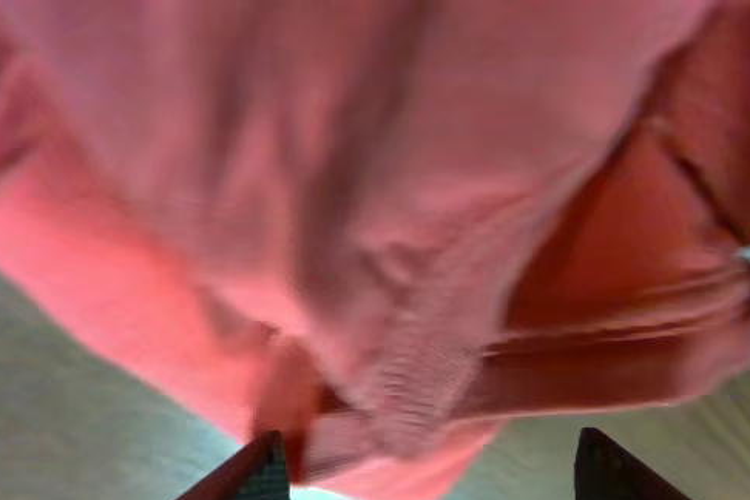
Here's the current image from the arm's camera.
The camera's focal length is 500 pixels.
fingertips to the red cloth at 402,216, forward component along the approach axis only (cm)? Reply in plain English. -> 2.2 centimetres from the fingertips.
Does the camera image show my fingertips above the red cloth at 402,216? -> No.
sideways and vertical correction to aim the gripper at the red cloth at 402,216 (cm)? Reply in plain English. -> About 0.5 centimetres to the left and 4.0 centimetres up.
